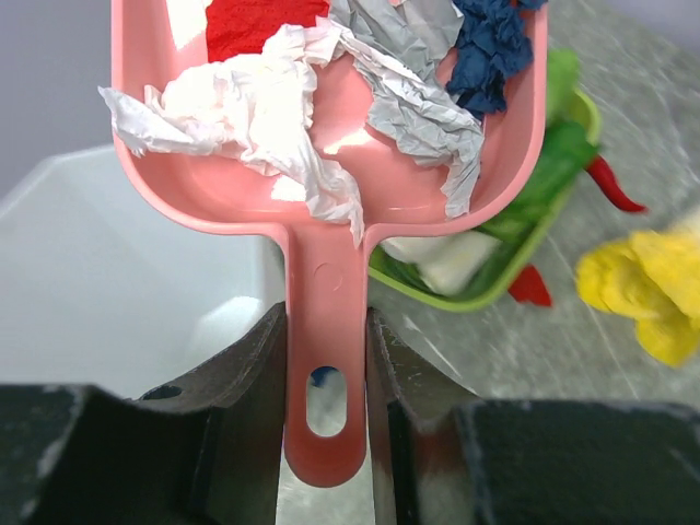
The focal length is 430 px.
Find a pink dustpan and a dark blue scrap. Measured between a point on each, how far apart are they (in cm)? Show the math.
Pink dustpan: at (212, 196), depth ≈ 16.3 cm
Dark blue scrap: at (494, 48), depth ≈ 15.1 cm
Gap in the image plane ≈ 11.6 cm
Depth gap = 16.3 - 15.1 = 1.2 cm
Distance = √(gap in the image plane² + depth gap²) = √(11.6² + 1.2²) = 11.7 cm
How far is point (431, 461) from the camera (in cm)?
4.7
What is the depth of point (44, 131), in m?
0.403
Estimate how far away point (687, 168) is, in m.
0.571
